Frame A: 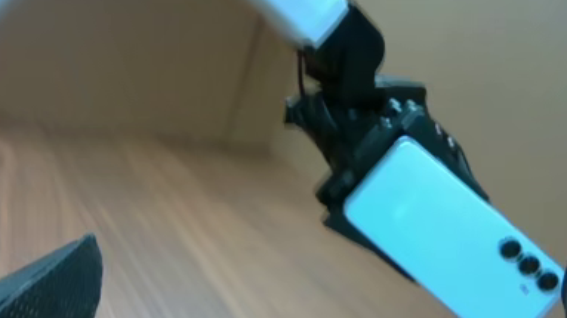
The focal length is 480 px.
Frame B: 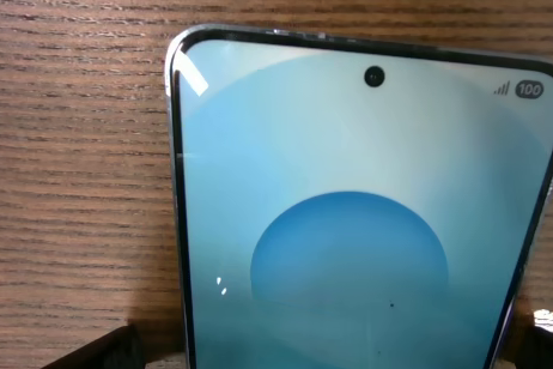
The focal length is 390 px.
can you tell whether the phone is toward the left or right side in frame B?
right
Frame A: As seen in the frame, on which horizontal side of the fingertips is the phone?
right
